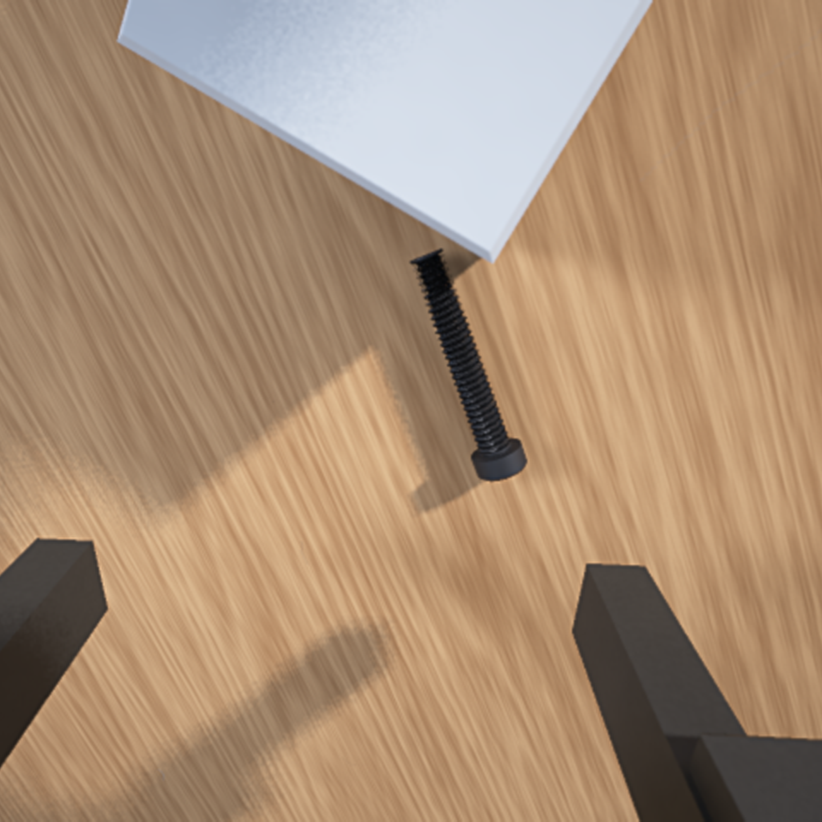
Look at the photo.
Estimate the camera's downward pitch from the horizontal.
approximately 69°

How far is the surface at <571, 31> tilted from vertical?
approximately 90°

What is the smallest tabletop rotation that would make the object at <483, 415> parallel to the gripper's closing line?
approximately 66°

